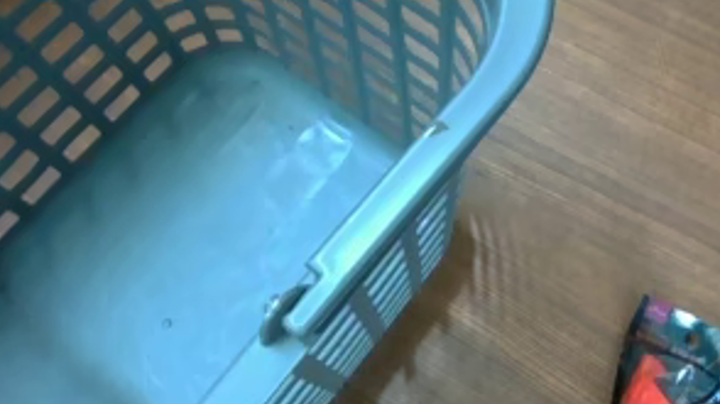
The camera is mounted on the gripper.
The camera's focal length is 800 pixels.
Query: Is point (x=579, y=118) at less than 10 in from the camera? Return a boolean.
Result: false
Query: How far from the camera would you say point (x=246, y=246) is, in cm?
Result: 54.4
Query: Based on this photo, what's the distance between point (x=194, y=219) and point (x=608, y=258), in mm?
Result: 279
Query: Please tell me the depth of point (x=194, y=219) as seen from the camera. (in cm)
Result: 55.8
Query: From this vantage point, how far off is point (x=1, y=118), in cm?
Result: 51.4
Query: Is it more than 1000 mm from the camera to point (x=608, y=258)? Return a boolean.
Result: false
